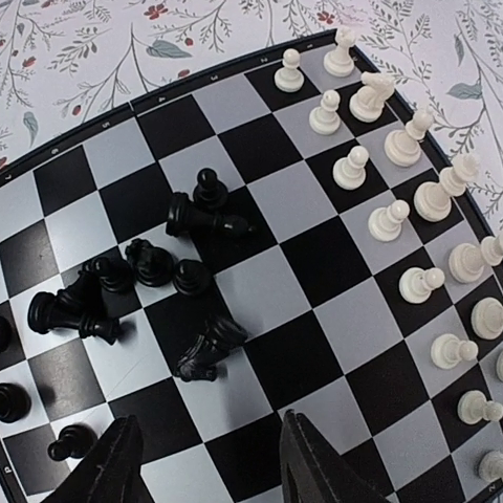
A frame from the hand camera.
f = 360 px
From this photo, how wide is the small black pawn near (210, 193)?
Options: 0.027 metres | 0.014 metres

0.014 metres

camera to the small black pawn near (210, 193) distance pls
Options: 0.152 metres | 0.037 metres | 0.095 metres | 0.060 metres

0.152 metres

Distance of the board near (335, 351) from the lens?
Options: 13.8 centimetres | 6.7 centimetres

13.8 centimetres

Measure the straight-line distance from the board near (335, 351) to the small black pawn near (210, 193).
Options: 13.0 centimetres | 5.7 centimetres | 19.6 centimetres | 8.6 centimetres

8.6 centimetres

